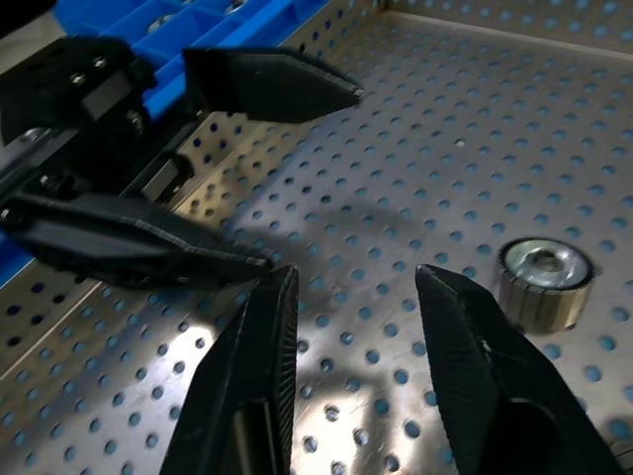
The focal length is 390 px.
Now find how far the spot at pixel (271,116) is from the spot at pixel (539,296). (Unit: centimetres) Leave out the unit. 12.8
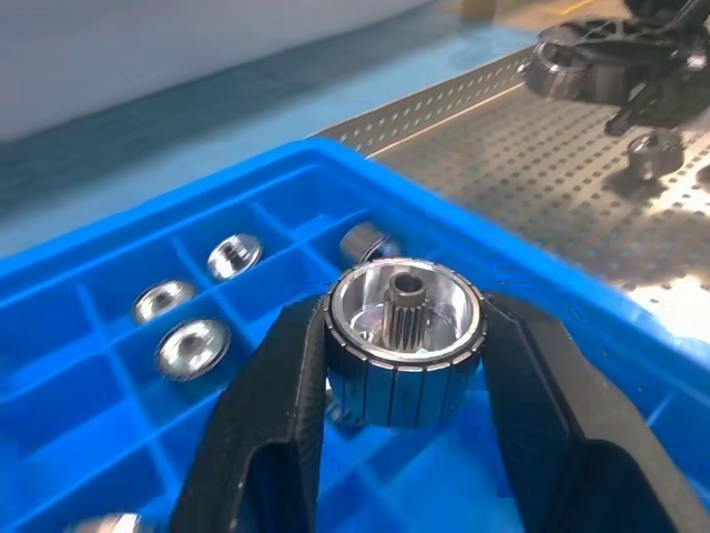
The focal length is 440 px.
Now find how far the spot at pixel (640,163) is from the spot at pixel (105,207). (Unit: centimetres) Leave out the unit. 41.0
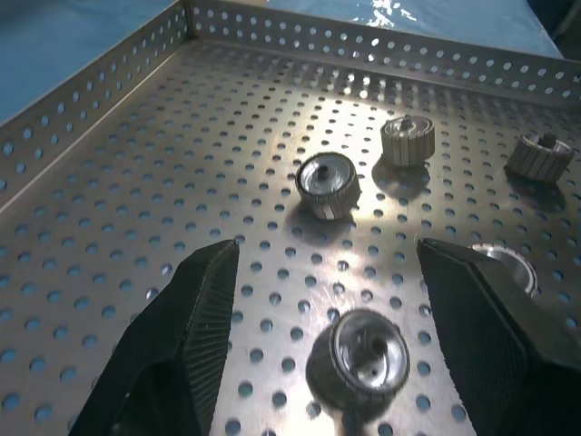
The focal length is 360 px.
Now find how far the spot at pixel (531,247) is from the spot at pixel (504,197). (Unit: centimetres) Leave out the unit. 4.1
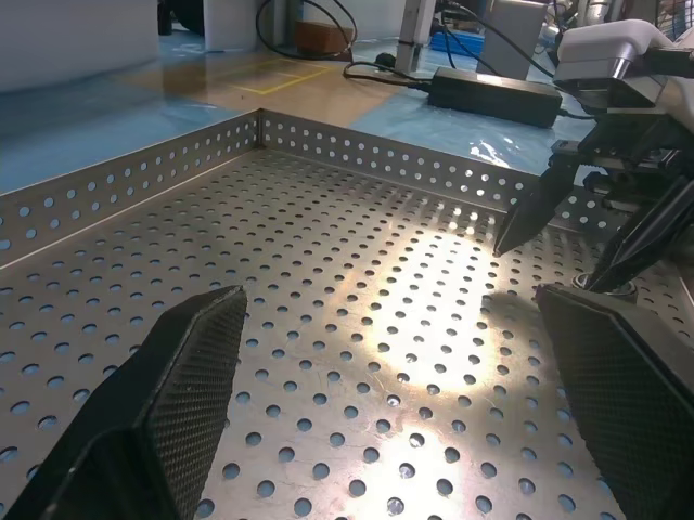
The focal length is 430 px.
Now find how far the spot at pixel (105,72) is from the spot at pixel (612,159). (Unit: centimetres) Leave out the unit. 65.7
